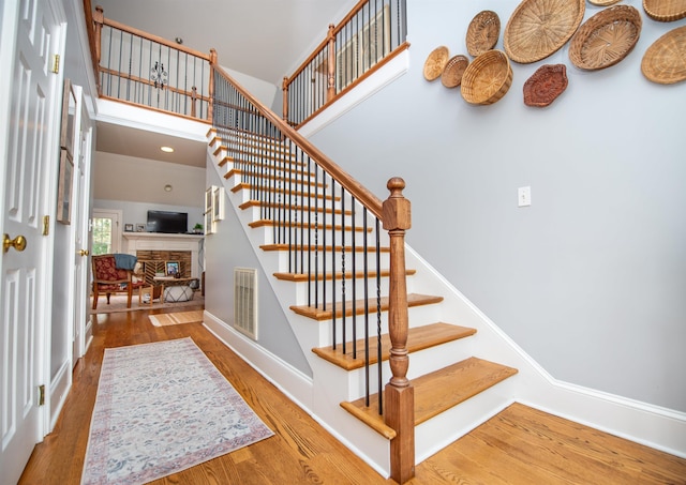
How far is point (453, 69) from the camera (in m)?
2.20
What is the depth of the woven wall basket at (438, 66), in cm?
236.9
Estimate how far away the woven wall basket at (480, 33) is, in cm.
203.3
